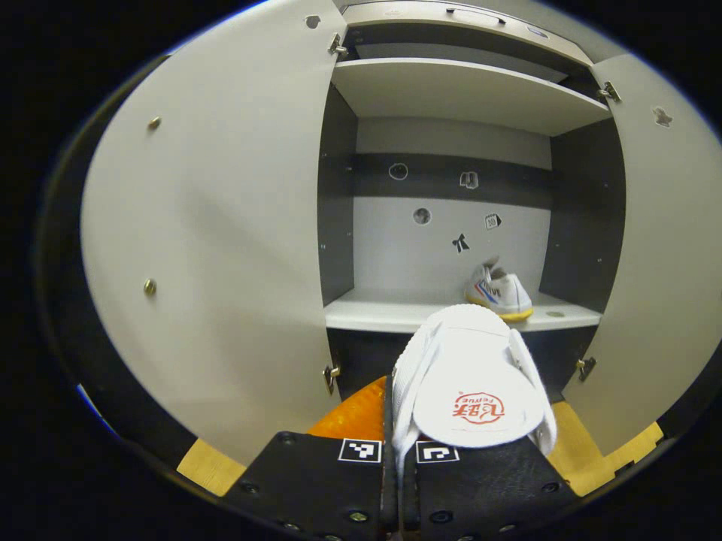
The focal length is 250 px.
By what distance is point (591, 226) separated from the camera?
26.1 centimetres

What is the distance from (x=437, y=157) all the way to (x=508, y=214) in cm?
20.8

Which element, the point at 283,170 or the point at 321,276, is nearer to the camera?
the point at 283,170

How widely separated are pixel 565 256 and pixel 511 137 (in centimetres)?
32.4

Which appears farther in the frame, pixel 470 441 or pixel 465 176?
pixel 465 176

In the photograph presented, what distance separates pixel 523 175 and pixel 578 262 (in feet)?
0.817

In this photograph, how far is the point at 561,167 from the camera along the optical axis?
0.328 meters

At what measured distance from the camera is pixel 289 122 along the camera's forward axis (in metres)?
0.186

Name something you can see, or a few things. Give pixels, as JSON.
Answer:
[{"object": "shoe", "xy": [471, 390]}]

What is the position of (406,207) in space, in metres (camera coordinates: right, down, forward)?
(0.089, -0.148, 0.469)

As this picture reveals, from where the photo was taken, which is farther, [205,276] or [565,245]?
[565,245]

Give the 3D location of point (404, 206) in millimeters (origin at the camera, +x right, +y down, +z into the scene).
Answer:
(86, -150, 470)

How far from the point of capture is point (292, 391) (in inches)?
9.00

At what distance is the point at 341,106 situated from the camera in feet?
1.088

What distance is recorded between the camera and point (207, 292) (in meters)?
0.131

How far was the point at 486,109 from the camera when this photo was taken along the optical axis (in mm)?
321

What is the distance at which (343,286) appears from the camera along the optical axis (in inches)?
18.13

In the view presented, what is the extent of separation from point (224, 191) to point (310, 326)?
0.681 ft
